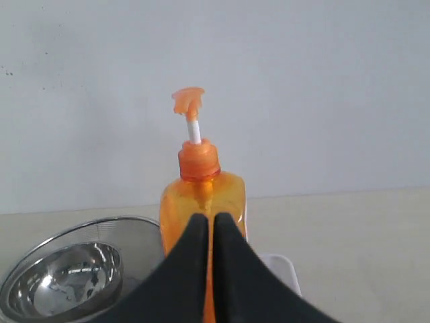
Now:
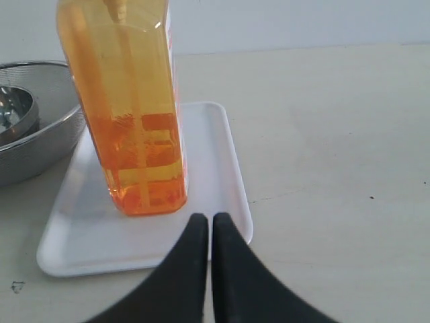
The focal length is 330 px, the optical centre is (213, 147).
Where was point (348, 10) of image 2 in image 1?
[405, 155]
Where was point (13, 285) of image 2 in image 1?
out of view
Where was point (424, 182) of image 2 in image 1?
out of view
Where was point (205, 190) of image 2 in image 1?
out of view
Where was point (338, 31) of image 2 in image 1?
[399, 174]
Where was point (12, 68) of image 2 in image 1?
[103, 223]
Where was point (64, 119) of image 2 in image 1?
hidden
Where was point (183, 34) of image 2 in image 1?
[247, 182]
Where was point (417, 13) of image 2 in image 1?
out of view
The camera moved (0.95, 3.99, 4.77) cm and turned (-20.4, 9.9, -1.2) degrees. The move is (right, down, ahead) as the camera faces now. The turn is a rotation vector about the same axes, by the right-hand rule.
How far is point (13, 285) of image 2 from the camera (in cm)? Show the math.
Same point in image 1: out of view, so can't triangulate
Estimated depth ≈ 28.3 cm
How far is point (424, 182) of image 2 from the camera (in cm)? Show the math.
Same point in image 1: out of view, so can't triangulate
Estimated depth ≈ 35.5 cm
